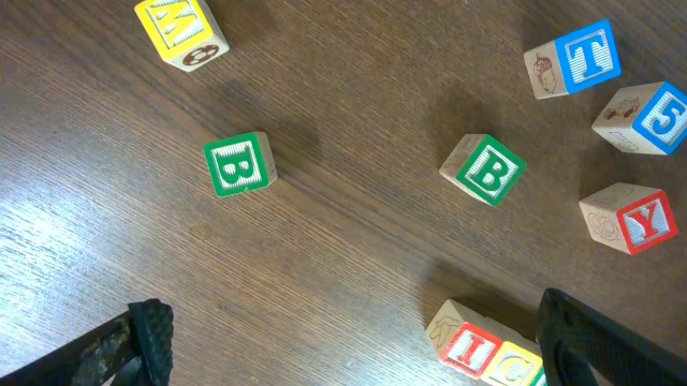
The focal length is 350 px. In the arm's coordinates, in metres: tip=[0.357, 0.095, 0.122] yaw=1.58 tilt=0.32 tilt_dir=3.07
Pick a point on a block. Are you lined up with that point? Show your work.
Block: pixel (571, 63)
Spot straight below the gripper: (336, 218)
Error right in the picture ~ 0.126 m
Error up in the picture ~ 0.091 m
Picture right, in the arm's axes = (cos(yaw), sin(yaw)) = (cos(1.58), sin(1.58)) = (-0.009, 1.000)
Picture up, in the arm's axes = (-sin(yaw), cos(yaw)) = (-1.000, -0.009)
Move = error right * picture right + error up * picture up = 0.126 * (-0.009, 1.000) + 0.091 * (-1.000, -0.009) = (-0.092, 0.125) m
Target = tip + move = (0.357, 0.095) + (-0.092, 0.125) = (0.265, 0.220) m
Length of the move = sqrt((-0.092)**2 + 0.125**2) = 0.155 m
Lined up (within 0.02 m)? 0.155 >= 0.02, so no
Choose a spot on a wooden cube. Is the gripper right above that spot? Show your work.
Wooden cube: pixel (626, 210)
Spot straight below the gripper: (336, 218)
Error right in the picture ~ 0.168 m
Error up in the picture ~ 0.010 m
Picture right, in the arm's axes = (cos(yaw), sin(yaw)) = (cos(1.58), sin(1.58)) = (-0.009, 1.000)
Picture up, in the arm's axes = (-sin(yaw), cos(yaw)) = (-1.000, -0.009)
Move = error right * picture right + error up * picture up = 0.168 * (-0.009, 1.000) + 0.010 * (-1.000, -0.009) = (-0.012, 0.168) m
Target = tip + move = (0.357, 0.095) + (-0.012, 0.168) = (0.345, 0.263) m
Length of the move = sqrt((-0.012)**2 + 0.168**2) = 0.168 m
Lined up (within 0.02 m)? 0.168 >= 0.02, so no
